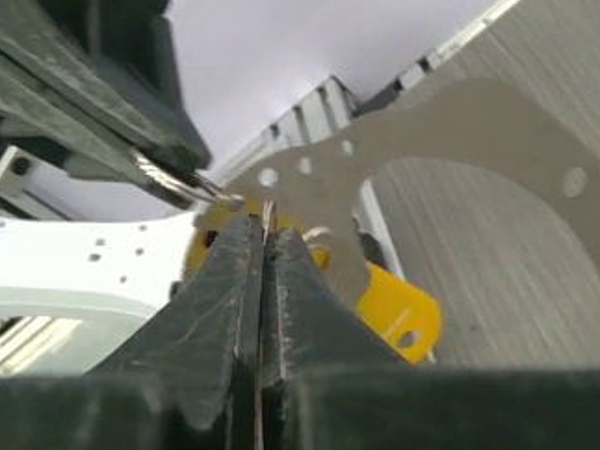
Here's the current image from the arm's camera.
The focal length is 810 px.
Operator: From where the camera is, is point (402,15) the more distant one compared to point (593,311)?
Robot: yes
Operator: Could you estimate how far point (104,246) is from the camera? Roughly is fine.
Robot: 47 centimetres
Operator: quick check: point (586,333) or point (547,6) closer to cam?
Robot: point (586,333)
